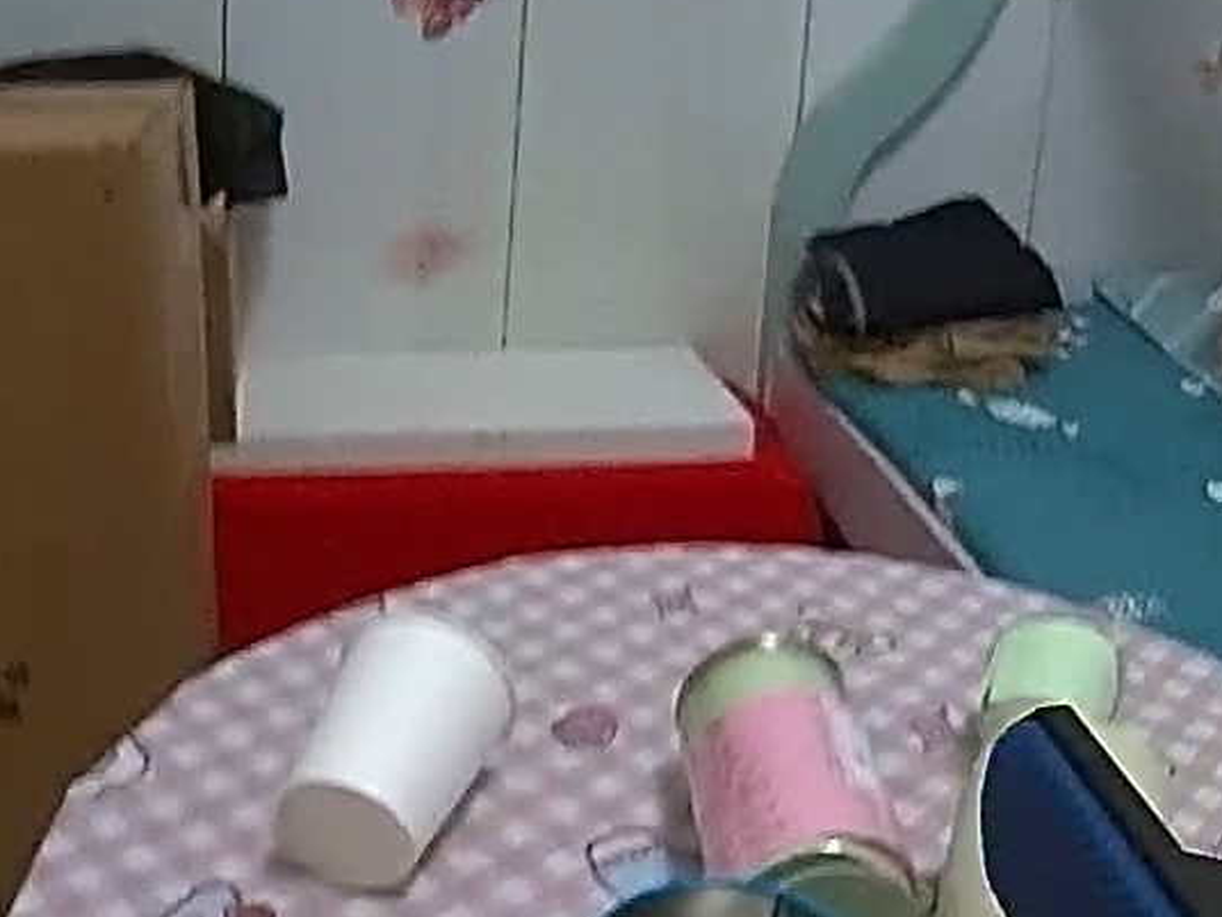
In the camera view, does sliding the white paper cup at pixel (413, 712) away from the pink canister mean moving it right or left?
left

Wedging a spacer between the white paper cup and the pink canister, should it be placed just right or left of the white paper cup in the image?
right

